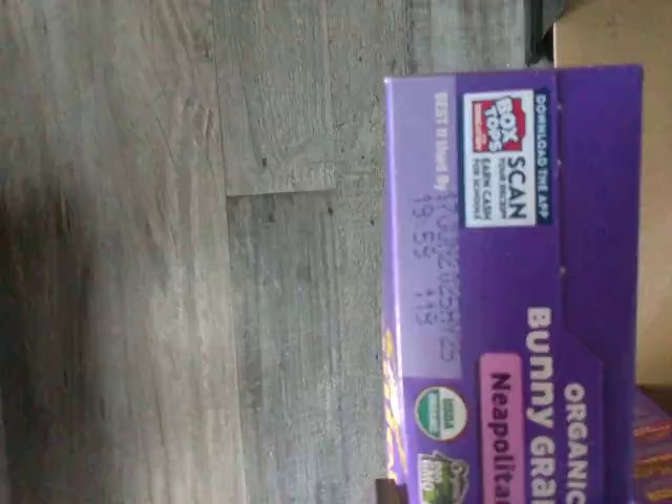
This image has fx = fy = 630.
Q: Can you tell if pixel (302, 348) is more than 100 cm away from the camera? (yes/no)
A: no
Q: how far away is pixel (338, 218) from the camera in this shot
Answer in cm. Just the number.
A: 47.4
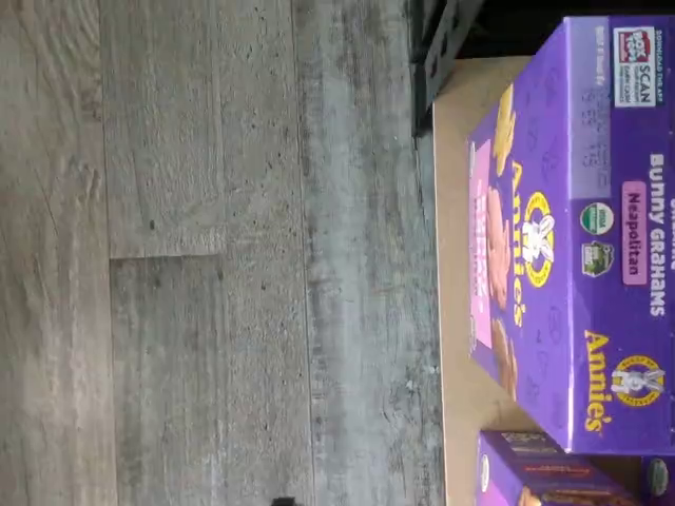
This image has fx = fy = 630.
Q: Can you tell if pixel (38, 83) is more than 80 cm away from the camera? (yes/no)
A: no
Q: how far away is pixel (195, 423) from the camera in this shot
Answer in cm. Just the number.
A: 46.3
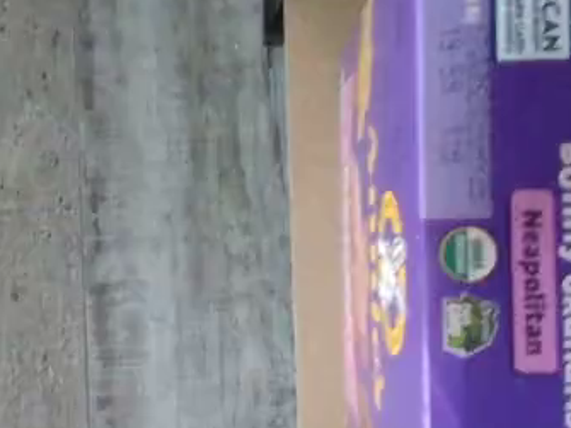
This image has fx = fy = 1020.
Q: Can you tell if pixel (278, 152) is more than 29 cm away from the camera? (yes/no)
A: yes
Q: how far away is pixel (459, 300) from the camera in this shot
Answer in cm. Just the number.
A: 18.6
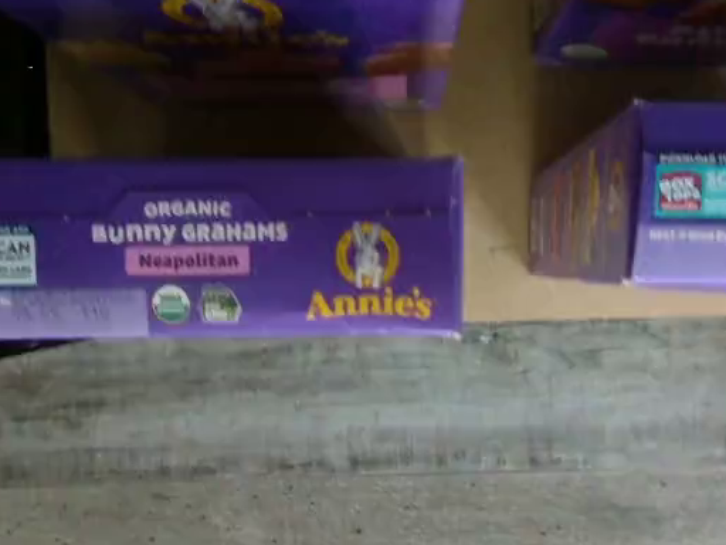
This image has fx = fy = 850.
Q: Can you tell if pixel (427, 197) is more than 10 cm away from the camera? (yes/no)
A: yes
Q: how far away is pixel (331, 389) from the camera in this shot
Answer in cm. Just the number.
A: 48.6
